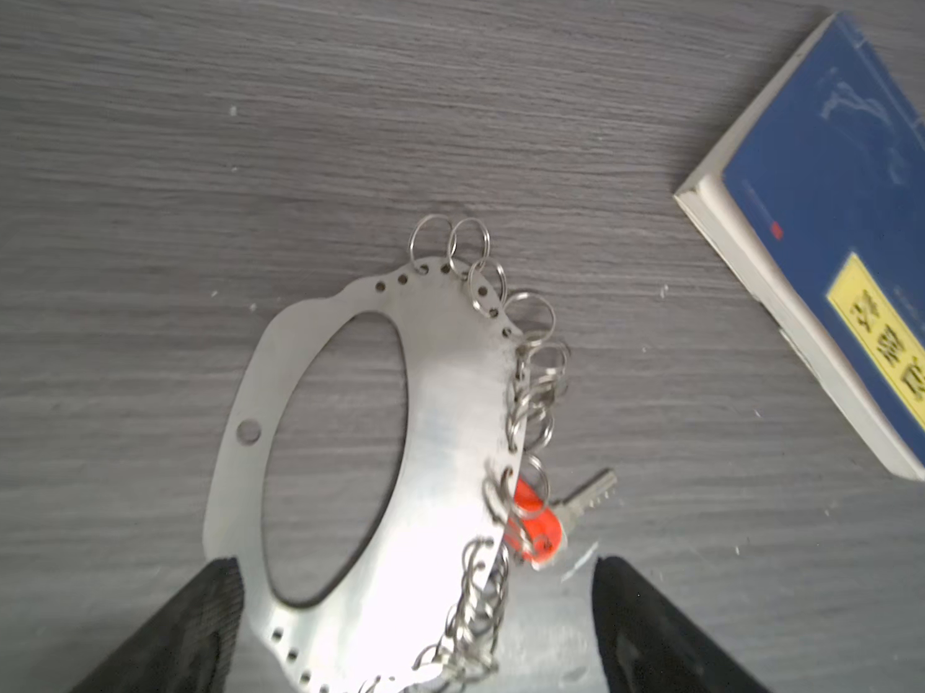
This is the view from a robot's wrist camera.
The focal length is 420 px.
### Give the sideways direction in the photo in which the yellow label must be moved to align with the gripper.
Left.

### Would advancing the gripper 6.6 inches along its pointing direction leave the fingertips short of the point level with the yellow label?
No.

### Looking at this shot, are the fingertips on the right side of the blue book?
No.

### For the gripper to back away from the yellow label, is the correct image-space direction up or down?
Down.

